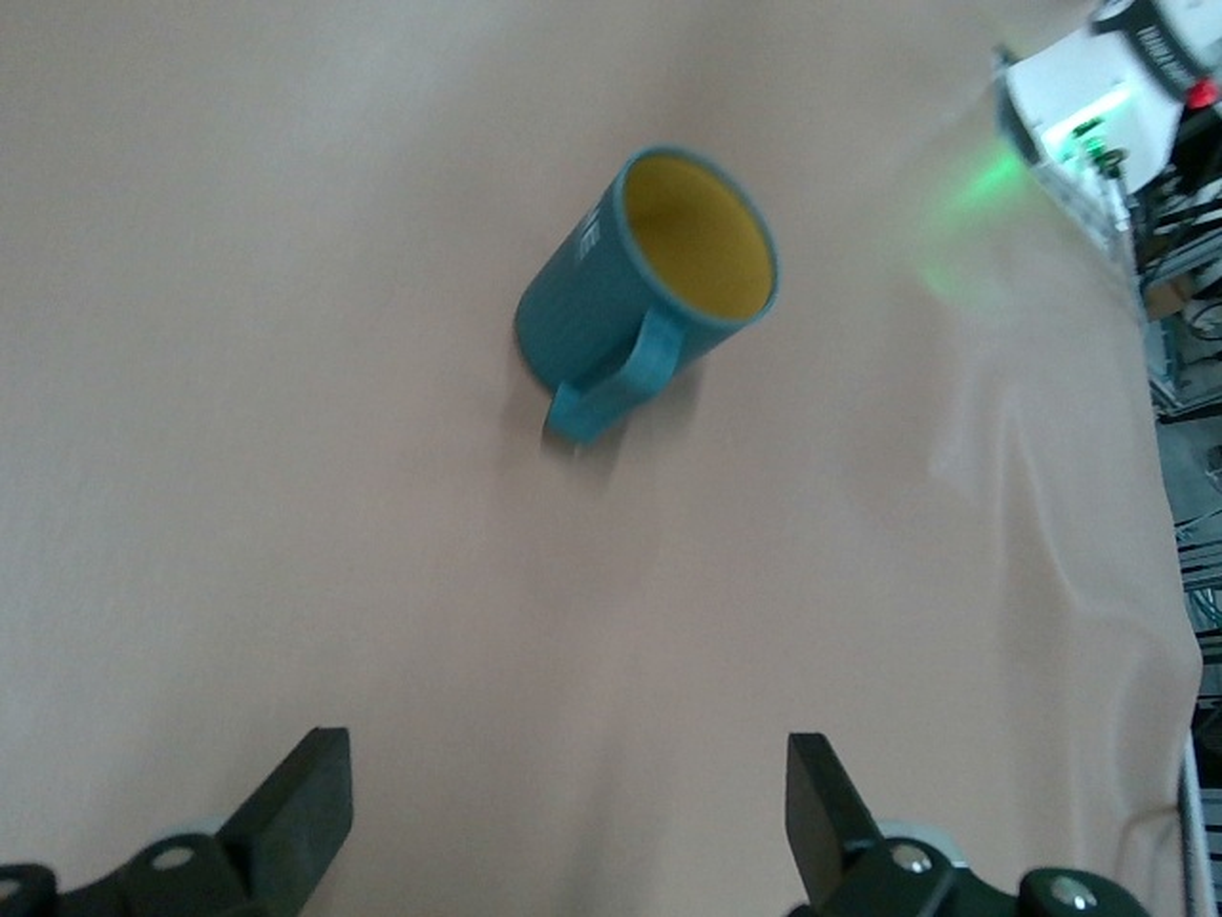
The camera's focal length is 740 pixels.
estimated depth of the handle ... 302 mm
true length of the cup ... 119 mm
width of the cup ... 71 mm
